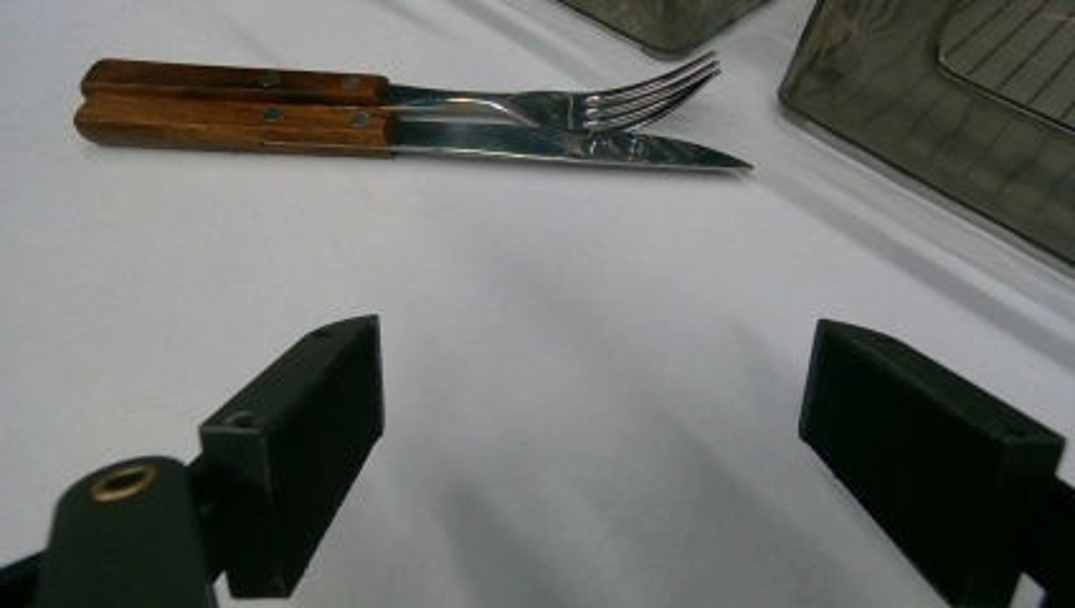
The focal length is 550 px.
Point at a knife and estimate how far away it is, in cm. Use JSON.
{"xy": [419, 130], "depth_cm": 16.8}
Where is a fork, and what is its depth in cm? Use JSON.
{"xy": [419, 89], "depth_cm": 17.8}
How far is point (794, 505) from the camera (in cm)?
11.1
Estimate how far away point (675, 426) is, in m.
0.121
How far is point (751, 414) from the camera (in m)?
0.122
